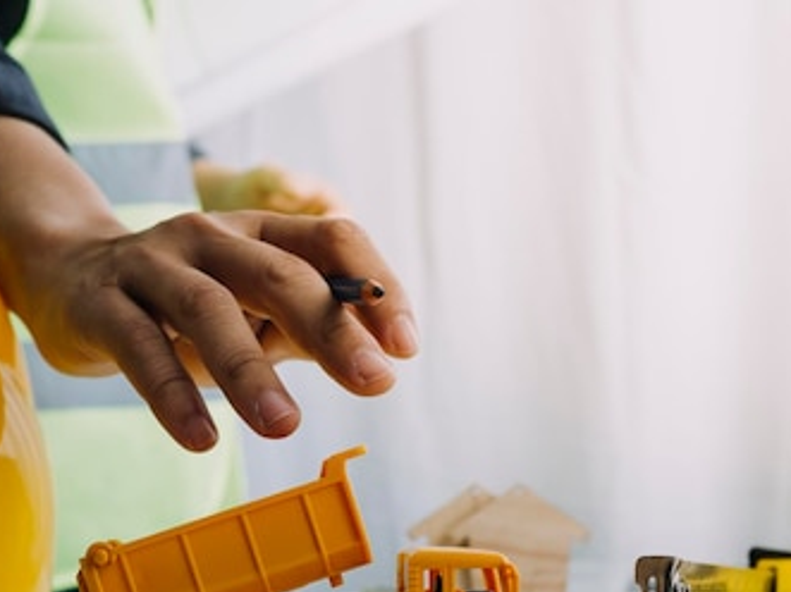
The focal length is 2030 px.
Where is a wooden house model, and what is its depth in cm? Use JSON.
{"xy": [510, 533], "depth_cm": 97.9}
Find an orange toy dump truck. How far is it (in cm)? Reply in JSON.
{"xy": [292, 557], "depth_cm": 67.4}
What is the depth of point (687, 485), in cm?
128.3
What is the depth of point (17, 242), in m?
0.812
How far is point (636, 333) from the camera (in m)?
1.317
